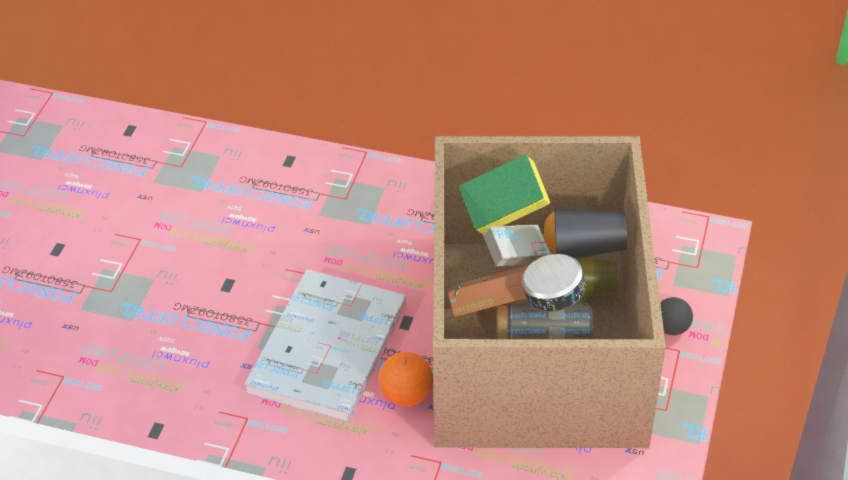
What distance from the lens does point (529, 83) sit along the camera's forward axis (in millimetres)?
3778

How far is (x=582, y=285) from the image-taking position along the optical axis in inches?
84.54

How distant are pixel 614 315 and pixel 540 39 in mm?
1683

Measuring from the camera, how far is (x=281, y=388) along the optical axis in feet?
7.267

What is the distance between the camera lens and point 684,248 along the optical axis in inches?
95.40

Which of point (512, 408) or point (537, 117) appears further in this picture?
point (537, 117)

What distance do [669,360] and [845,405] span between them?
298mm

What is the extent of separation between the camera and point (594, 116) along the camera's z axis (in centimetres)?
369.3

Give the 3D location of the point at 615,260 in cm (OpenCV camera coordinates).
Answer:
(29.6, 3.2, 240.3)

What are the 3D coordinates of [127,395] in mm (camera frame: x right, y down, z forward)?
(-427, 224, 2236)

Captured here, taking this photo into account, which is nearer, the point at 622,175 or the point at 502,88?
the point at 622,175

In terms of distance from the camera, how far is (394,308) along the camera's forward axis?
2.316 meters

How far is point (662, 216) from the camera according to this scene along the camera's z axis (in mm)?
2472

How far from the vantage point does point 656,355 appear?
2015 mm

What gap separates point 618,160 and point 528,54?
1.596 meters

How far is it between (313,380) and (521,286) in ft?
1.072

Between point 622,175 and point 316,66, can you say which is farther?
point 316,66
